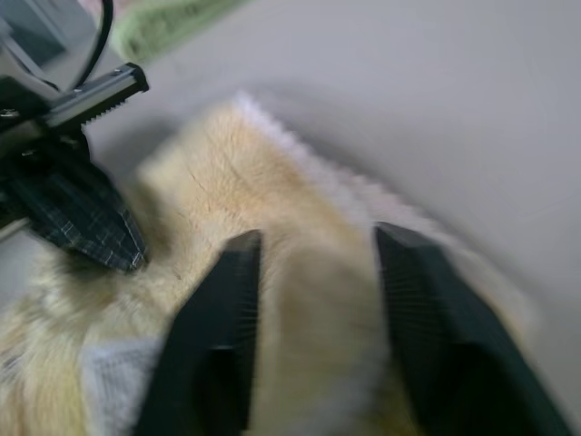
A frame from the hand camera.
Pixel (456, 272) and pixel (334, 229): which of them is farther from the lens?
pixel (334, 229)

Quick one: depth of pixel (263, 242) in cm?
10.5 centimetres

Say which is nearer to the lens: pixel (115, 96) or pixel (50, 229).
pixel (50, 229)

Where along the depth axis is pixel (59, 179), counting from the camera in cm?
14.1 centimetres

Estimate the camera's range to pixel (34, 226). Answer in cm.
12.8 centimetres

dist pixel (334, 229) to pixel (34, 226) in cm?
10.8 centimetres

